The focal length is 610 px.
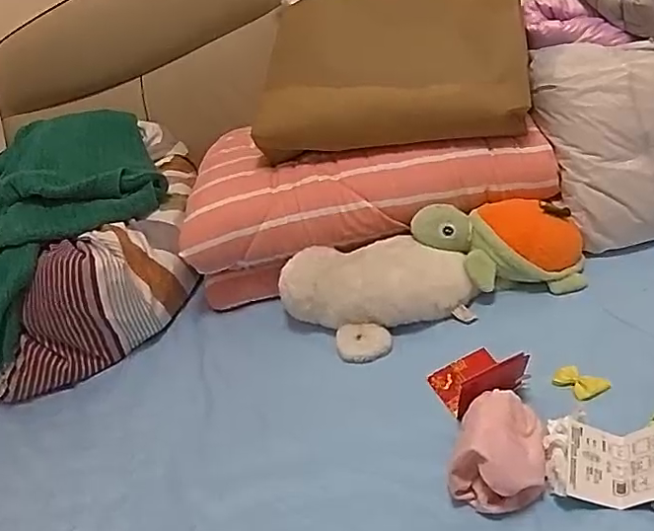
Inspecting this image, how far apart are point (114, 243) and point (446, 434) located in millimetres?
655

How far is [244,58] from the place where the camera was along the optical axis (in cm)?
130.1

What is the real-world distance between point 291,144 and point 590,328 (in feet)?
1.734

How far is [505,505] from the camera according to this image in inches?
21.43

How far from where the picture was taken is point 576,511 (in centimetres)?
52.8

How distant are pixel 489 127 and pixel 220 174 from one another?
1.463ft

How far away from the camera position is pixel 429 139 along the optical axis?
0.913 m

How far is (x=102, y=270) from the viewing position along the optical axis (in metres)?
0.953

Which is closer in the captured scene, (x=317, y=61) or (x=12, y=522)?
(x=12, y=522)

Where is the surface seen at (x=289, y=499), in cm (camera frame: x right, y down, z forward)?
(-5.1, 26.3, 66.2)

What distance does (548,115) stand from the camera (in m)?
0.886

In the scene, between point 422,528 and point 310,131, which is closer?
point 422,528

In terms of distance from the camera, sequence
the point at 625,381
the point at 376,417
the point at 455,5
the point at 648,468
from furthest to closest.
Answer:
the point at 455,5 > the point at 376,417 > the point at 625,381 > the point at 648,468

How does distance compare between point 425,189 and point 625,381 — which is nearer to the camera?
point 625,381

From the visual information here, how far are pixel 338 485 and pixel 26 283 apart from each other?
2.201ft

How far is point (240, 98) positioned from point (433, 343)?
0.787m

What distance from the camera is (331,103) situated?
0.908 m

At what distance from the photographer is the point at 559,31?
2.942 ft

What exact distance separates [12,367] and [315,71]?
732 mm

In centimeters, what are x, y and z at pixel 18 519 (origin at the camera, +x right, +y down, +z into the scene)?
(-50.3, 34.5, 79.4)

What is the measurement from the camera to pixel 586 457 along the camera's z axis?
1.804ft

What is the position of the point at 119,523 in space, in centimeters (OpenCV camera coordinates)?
(-29.1, 31.5, 71.9)

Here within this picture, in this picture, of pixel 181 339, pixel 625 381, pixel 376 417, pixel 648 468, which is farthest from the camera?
pixel 181 339
